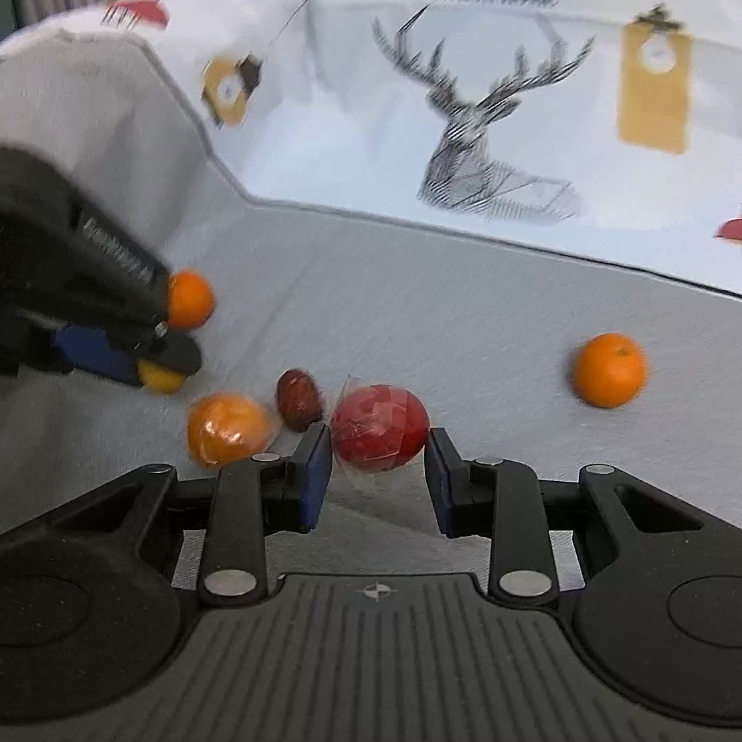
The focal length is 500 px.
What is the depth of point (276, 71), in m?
0.416
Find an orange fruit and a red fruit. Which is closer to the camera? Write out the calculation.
Orange fruit: pixel (611, 362), depth ≈ 23.1 cm
Red fruit: pixel (381, 423), depth ≈ 13.9 cm
Depths: 13.9 < 23.1
Answer: red fruit
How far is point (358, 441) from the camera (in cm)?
13.8
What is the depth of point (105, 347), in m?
0.201
